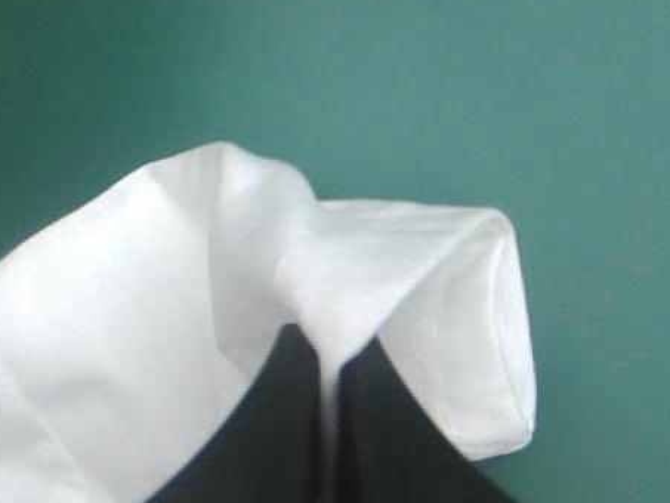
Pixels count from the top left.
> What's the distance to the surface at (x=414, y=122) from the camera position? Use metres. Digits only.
0.199
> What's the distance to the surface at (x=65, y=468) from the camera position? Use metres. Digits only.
0.178
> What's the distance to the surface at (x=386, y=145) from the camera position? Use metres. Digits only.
0.199
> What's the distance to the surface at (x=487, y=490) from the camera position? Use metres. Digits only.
0.076
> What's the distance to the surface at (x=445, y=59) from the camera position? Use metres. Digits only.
0.200
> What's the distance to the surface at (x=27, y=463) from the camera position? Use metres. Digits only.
0.177
